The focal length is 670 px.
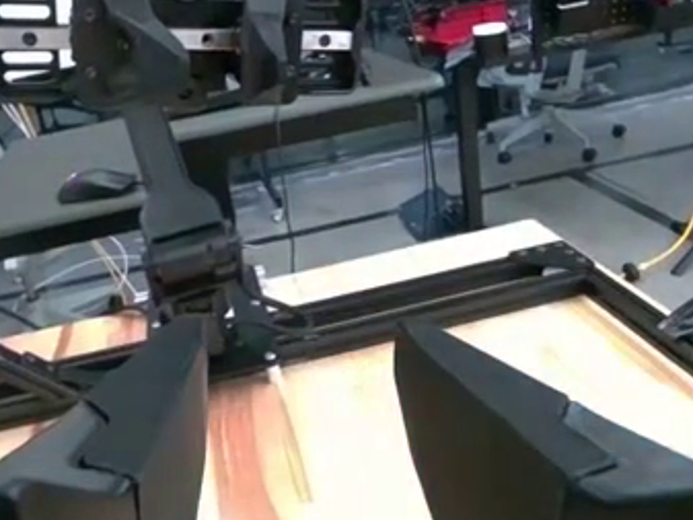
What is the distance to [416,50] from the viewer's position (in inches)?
106.60

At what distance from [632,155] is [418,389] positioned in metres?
3.62

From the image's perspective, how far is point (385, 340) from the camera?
0.64 meters

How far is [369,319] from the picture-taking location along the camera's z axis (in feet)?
2.18

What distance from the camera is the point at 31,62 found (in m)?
0.28

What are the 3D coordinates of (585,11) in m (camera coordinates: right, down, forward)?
(0.731, -0.777, 2.144)

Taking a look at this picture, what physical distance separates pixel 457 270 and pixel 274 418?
0.862 feet

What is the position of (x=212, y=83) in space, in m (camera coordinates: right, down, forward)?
(-0.069, -0.090, 0.330)

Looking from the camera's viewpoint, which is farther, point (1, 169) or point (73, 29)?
point (1, 169)

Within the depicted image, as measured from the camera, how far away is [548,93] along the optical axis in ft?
11.51

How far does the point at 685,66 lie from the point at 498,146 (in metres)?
1.23

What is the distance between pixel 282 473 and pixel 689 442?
281mm

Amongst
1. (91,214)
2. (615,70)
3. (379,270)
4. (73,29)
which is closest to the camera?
(73,29)

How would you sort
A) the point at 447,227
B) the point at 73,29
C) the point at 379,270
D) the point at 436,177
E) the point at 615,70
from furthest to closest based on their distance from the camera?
the point at 615,70
the point at 436,177
the point at 447,227
the point at 379,270
the point at 73,29

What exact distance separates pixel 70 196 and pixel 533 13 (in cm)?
173.4

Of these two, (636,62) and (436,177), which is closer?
(436,177)

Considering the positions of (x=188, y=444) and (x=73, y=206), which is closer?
(x=188, y=444)

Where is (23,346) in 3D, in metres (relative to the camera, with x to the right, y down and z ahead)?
(-0.363, 0.098, 0.710)

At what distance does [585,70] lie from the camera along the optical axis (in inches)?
136.02

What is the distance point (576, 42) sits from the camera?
86.66 inches

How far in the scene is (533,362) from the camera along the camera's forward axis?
23.26 inches

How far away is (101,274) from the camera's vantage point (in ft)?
9.01

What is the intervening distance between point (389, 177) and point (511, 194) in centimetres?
65.1
